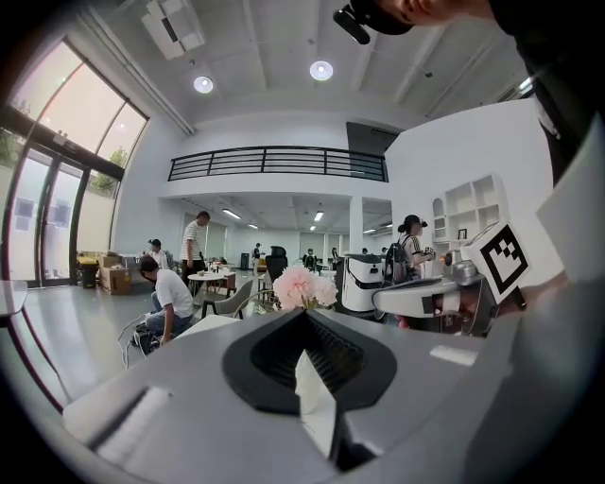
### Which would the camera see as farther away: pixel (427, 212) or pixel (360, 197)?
Pixel (360, 197)

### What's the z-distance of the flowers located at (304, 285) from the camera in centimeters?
22 centimeters

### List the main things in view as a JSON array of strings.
["pink flowers", "people", "chairs", "tables", "cardboard boxes", "black railing", "glass doors", "ceiling lights", "white shelves", "black and white square marker", "backpack"]

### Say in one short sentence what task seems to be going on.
A gripper is being held or set up in a busy workspace, facing some pink flowers.

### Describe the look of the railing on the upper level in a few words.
Black with horizontal bars

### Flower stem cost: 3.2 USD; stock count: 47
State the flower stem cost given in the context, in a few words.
3.2 USD

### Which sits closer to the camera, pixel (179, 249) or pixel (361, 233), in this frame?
Pixel (361, 233)

